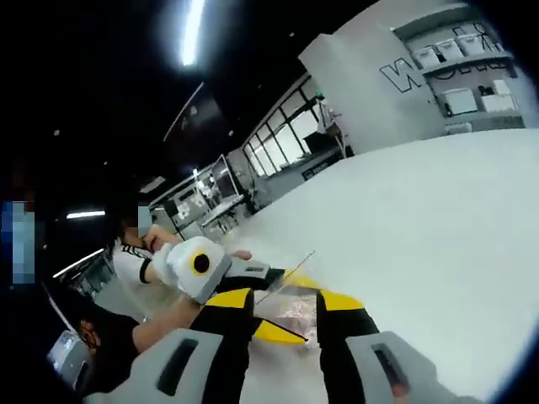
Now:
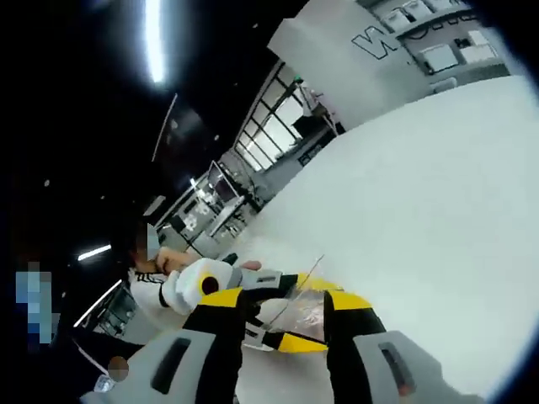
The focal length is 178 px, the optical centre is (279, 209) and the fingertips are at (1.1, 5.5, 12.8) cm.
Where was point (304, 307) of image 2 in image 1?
[286, 300]
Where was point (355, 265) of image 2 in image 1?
[345, 270]
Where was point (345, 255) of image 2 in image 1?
[336, 261]
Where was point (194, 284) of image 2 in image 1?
[187, 259]
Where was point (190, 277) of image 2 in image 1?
[184, 251]
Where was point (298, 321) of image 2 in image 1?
[278, 311]
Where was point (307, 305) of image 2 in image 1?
[289, 298]
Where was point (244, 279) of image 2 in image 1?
[233, 266]
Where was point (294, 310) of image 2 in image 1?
[275, 300]
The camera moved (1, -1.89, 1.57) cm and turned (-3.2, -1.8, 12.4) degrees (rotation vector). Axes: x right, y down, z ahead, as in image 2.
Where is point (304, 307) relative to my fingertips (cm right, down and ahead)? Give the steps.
Match in image 1: (286, 300)
Lens distortion: too large to triangulate
Depth by eye ≈ 15.5 cm
Right of the camera ≈ 2.5 cm
Down from the camera ≈ 9.7 cm
From the fingertips = (right, down, depth) − fingertips = (2.5, 9.7, 15.5) − (1.1, 5.5, 12.8) = (1.4, 4.2, 2.7) cm
Between the fingers? no
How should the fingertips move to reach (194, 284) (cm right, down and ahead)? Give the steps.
Match in image 1: (187, 259)
Lens distortion: too large to triangulate
Depth by eye ≈ 16.1 cm
Right of the camera ≈ -9.0 cm
Down from the camera ≈ 8.0 cm
From the fingertips = (right, down, depth) − fingertips = (-9.0, 8.0, 16.1) − (1.1, 5.5, 12.8) = (-10.1, 2.5, 3.3) cm
Between the fingers? no
